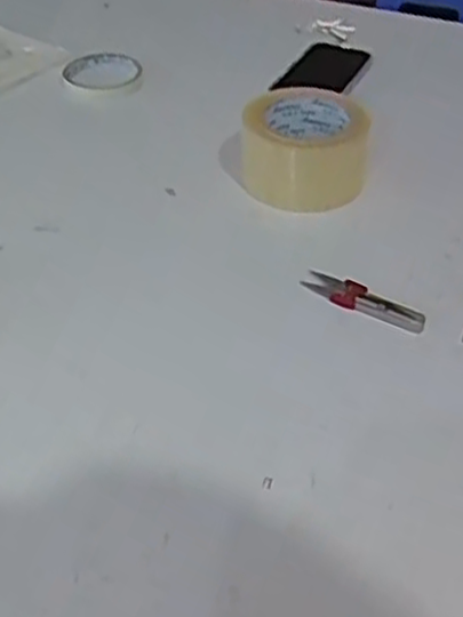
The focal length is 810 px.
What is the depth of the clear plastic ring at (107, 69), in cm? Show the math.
Opposite edges: (61, 74), (142, 71)
Actual span ≈ 8.6 cm
Span in pixels = √((142 − 61)² + (74 − 71)²) = 81 px
Distance from the camera = focal length × actual span / span in pixels = 810 × 8.6 / 81 = 86.0 cm
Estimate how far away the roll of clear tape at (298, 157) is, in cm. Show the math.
Opposite edges: (241, 149), (368, 149)
Actual span ≈ 11.5 cm
Span in pixels = 368 − 241 = 127 px
Distance from the camera = focal length × actual span / span in pixels = 810 × 11.5 / 127 = 73.3 cm
